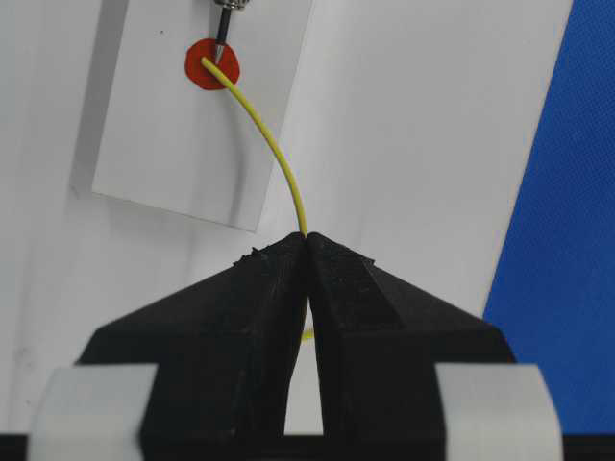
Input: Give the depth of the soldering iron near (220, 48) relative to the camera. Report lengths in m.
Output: Approximately 0.186 metres.
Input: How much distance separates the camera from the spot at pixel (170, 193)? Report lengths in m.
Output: Approximately 0.196 metres.
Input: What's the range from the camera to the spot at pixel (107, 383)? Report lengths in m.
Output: Approximately 0.068 metres.
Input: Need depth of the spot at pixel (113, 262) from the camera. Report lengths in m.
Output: Approximately 0.216 metres.
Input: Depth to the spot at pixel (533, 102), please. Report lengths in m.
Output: Approximately 0.221 metres.
